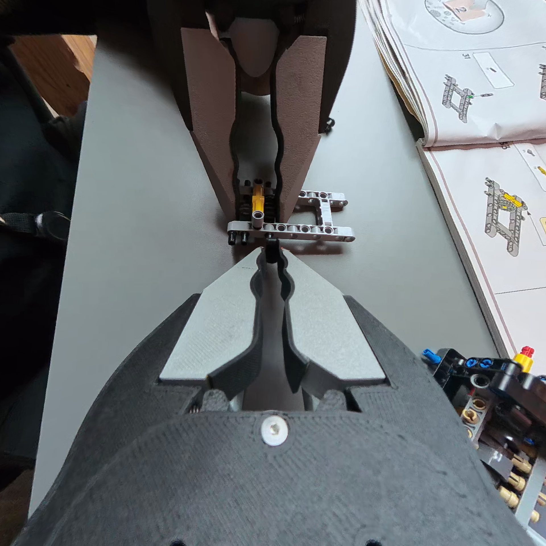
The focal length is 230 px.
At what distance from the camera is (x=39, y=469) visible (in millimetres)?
123

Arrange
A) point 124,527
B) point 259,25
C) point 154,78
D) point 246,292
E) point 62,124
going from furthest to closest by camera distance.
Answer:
point 62,124 > point 154,78 > point 259,25 > point 246,292 > point 124,527

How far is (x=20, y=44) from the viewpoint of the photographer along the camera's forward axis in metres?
0.64

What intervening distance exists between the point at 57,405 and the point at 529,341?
291 mm

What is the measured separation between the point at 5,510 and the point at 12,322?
960 mm

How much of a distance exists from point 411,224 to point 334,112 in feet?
0.40

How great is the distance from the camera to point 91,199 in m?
0.17

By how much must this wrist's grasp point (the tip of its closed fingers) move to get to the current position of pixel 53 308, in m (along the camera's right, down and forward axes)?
(-0.206, 0.048, 0.063)

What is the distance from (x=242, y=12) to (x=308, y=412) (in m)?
0.17

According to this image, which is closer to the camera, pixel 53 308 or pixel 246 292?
pixel 246 292

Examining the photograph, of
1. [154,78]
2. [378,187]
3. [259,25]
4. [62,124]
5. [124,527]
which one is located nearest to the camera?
[124,527]

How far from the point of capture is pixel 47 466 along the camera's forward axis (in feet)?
0.41

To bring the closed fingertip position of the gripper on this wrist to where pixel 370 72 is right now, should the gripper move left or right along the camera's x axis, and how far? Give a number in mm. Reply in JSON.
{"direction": "right", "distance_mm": 95}

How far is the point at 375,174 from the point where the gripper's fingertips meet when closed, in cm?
11.4

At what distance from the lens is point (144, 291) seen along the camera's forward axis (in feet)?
0.51

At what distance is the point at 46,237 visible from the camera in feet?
0.65

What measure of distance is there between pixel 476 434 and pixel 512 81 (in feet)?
0.97

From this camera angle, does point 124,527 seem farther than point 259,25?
No

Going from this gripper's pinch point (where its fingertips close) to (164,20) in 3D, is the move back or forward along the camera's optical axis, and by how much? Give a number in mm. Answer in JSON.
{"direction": "back", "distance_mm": 48}

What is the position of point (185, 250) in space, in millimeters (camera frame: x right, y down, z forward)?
(-62, -16, 164)

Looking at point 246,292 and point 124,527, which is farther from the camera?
point 246,292

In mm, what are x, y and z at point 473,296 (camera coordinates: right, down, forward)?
(141, 16, 161)

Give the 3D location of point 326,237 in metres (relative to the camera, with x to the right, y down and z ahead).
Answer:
(0.037, -0.025, 0.158)

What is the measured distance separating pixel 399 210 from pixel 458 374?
0.12 metres

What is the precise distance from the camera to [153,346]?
73mm

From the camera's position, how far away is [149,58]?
218 mm

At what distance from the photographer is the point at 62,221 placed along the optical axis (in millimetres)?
209
